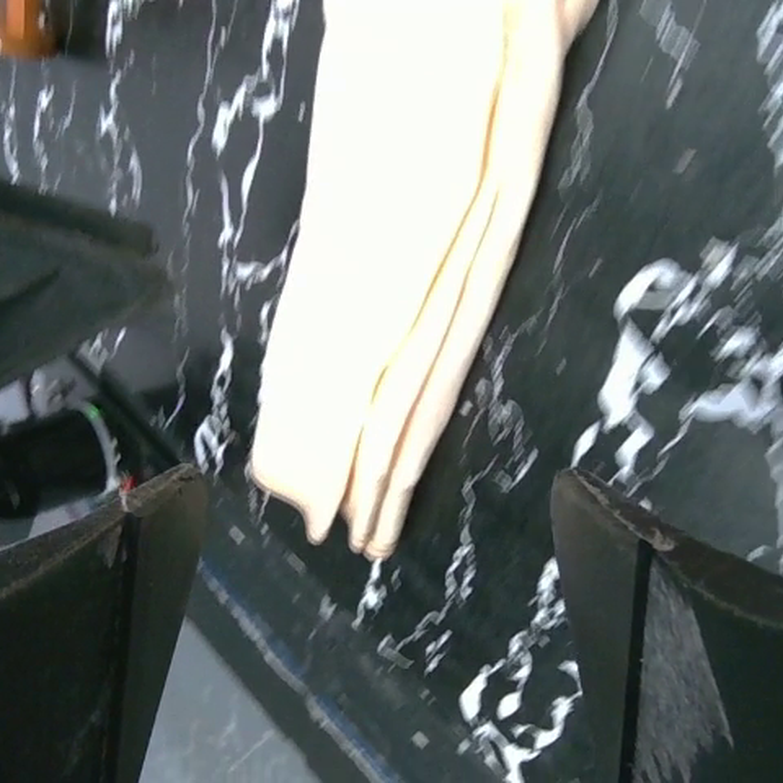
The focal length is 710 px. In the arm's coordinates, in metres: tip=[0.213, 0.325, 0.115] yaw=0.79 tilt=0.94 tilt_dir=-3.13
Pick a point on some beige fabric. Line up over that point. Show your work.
Beige fabric: pixel (437, 93)
Going straight down, the gripper lands at: (609, 392)
Offset right in the image: about -0.053 m
Offset up in the image: about 0.089 m
Image right, in the arm's axes = (cos(yaw), sin(yaw)) = (cos(0.79), sin(0.79)) = (0.704, 0.710)
Image up, in the arm's axes = (-sin(yaw), cos(yaw)) = (-0.710, 0.704)
Move = offset right * image right + offset up * image up = -0.053 * (0.704, 0.710) + 0.089 * (-0.710, 0.704) = (-0.101, 0.025) m
New position = tip + move = (0.213, 0.325) + (-0.101, 0.025) = (0.112, 0.350) m
Distance to move = sqrt((-0.101)^2 + 0.025^2) = 0.104 m
Lined up before the move (within 0.02 m)? 0.104 >= 0.02, so no
